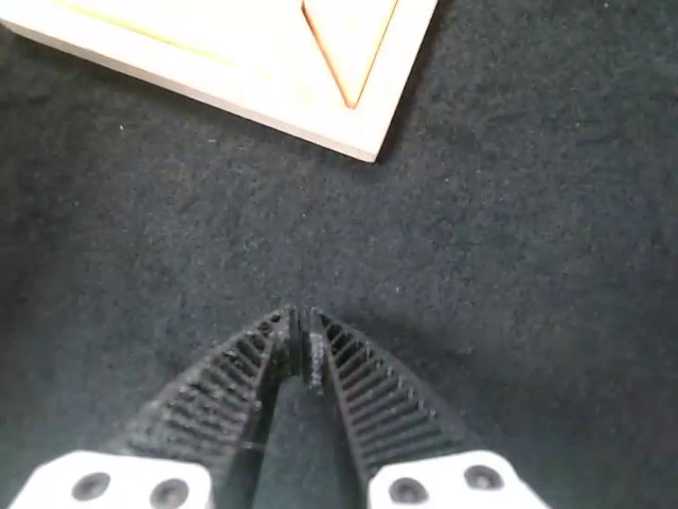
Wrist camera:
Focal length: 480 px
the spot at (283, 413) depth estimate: 0.13 metres
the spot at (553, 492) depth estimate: 0.13 metres
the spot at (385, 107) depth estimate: 0.14 metres
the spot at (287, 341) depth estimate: 0.12 metres
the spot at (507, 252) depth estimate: 0.13 metres
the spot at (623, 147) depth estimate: 0.14 metres
